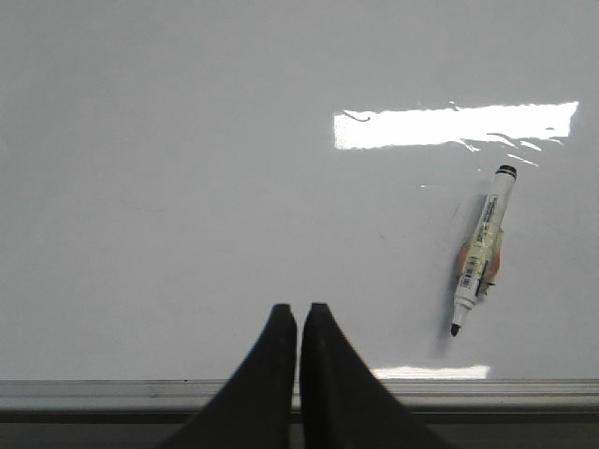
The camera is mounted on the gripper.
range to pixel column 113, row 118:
39 centimeters
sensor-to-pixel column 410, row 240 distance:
36 centimeters
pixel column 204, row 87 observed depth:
40 centimeters
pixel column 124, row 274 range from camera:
34 centimeters
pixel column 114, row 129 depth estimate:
39 centimeters
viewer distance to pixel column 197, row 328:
33 centimeters
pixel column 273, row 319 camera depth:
10 centimeters
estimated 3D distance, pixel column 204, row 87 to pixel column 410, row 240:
22 centimeters
